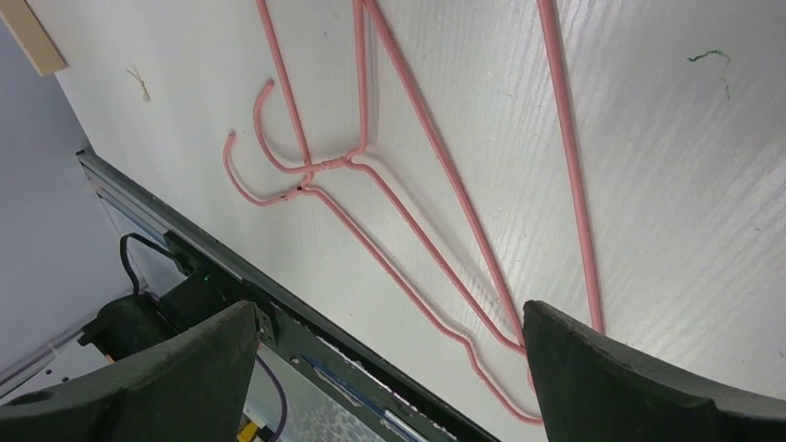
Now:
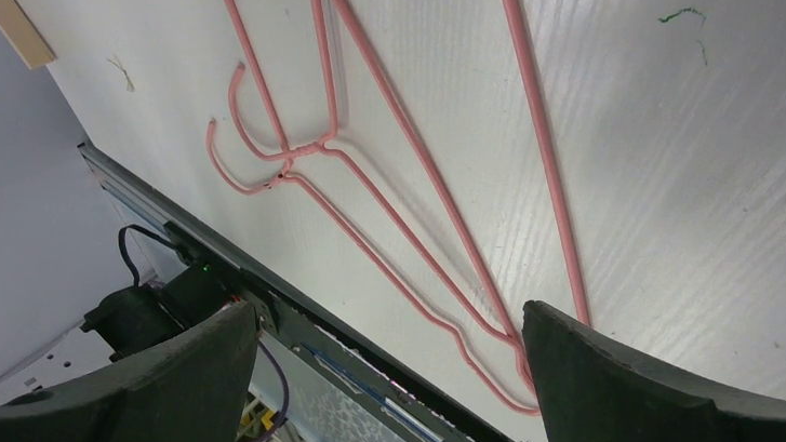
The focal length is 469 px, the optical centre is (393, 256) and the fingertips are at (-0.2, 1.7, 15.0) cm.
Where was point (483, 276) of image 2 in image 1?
[500, 289]
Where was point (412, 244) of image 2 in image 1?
[432, 257]
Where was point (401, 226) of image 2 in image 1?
[422, 238]
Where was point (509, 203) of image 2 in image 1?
[533, 219]
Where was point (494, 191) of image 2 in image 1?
[518, 208]
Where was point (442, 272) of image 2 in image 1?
[460, 284]
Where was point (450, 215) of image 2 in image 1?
[472, 229]
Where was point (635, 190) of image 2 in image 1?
[656, 209]
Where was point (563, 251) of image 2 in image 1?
[583, 264]
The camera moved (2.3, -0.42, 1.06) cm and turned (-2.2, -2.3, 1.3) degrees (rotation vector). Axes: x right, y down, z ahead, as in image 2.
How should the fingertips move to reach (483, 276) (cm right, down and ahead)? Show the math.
Same point in image 1: (500, 289)
Lens distortion: small
Without the rotation = (500, 289) rotated by (2.2, 2.3, -1.3) degrees = (520, 269)
Parallax in x = 520 - 483 = 37 px
Pixels from centre = 520 - 393 = 127 px
Depth = (focal length · move right - pixels from centre · move ahead) / parallax = (469 · 2.3 - 127 · 1.06) / 37 = (1078.7 - 134.62) / 37 = 944.08 / 37 = 25.5 cm
Right of the camera = (x - centre x) · depth / focal length = (483 - 393) · 25.5 / 469 = 4.9 cm
Down from the camera = (y - centre y) · depth / focal length = (276 - 256) · 25.5 / 469 = 1.1 cm
From the fingertips = (right, down, depth) - fingertips = (4.9, 1.1, 25.5) - (-0.2, 1.7, 15.0) = (5.1, -0.6, 10.5) cm
Is that point where the fingertips would close? no
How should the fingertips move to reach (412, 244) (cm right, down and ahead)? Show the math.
Same point in image 1: (432, 257)
Lens distortion: small
Without the rotation = (432, 257) rotated by (2.2, 2.3, -1.3) degrees = (451, 238)
Parallax in x = 451 - 412 = 39 px
Pixels from centre = 451 - 393 = 58 px
Depth = (focal length · move right - pixels from centre · move ahead) / parallax = (469 · 2.3 - 58 · 1.06) / 39 = (1078.7 - 61.48) / 39 = 1017.22 / 39 = 26.1 cm
Right of the camera = (x - centre x) · depth / focal length = (412 - 393) · 26.1 / 469 = 1.1 cm
Down from the camera = (y - centre y) · depth / focal length = (244 - 256) · 26.1 / 469 = -0.7 cm
From the fingertips = (right, down, depth) - fingertips = (1.1, -0.7, 26.1) - (-0.2, 1.7, 15.0) = (1.3, -2.4, 11.1) cm
Is that point where the fingertips would close? no
